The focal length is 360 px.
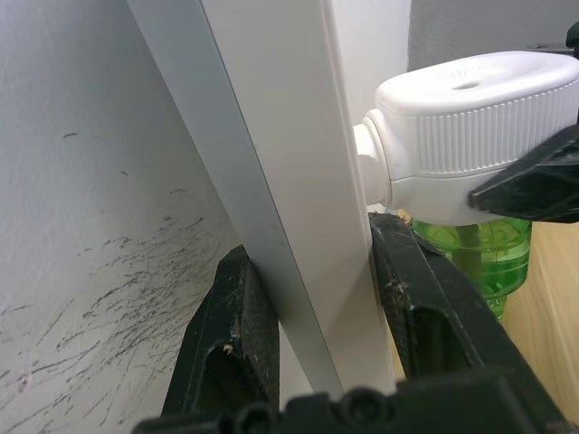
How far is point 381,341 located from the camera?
0.312 feet

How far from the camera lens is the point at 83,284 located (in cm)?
8.0

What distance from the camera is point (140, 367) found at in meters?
0.099

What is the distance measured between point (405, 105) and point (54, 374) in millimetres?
103

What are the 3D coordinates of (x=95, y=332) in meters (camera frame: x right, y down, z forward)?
(-0.047, 0.028, 0.085)

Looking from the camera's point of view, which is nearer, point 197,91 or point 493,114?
point 197,91

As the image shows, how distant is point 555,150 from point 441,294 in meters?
0.055

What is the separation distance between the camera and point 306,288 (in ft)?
0.259

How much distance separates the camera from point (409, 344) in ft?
0.208

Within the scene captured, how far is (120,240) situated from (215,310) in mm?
33

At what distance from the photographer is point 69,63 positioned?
70mm

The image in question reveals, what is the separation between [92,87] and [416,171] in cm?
7.8

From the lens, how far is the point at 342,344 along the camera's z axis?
3.59 inches

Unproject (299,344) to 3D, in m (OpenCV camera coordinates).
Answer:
(0.003, 0.035, 0.096)

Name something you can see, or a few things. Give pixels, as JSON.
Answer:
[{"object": "green liquid bottle", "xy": [476, 253]}]

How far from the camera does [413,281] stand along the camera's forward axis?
0.064 meters
